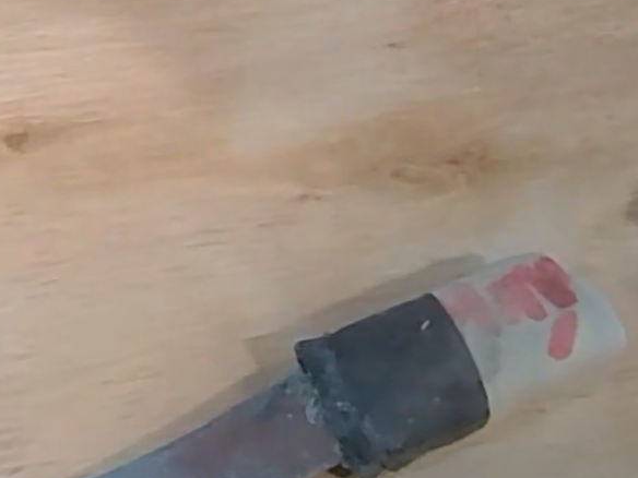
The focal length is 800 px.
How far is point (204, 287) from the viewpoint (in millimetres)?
148

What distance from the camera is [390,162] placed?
165 mm

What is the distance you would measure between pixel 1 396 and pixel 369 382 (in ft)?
0.21

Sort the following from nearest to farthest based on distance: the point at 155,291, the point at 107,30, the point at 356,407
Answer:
1. the point at 356,407
2. the point at 155,291
3. the point at 107,30

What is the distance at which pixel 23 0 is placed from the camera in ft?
0.56

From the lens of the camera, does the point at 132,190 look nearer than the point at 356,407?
No

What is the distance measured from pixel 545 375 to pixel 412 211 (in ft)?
0.15

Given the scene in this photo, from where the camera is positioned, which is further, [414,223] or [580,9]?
[580,9]

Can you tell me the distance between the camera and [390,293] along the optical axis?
148mm

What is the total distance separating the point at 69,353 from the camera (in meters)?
0.14

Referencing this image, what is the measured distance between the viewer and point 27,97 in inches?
6.44

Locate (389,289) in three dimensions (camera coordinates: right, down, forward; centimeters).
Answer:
(1.3, 1.0, 14.9)

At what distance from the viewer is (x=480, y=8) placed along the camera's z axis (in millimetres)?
183

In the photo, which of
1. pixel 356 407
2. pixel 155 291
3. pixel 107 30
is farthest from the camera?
pixel 107 30

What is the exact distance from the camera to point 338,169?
163mm

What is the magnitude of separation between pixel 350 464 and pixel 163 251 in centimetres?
5.5

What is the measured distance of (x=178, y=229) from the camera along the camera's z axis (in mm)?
154

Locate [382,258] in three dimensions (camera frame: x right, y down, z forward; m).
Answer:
(0.012, 0.004, 0.154)

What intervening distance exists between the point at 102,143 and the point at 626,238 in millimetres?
107

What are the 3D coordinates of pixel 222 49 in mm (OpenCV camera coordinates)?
(-21, -41, 174)

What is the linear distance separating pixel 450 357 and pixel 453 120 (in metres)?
0.06

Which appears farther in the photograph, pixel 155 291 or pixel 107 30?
pixel 107 30
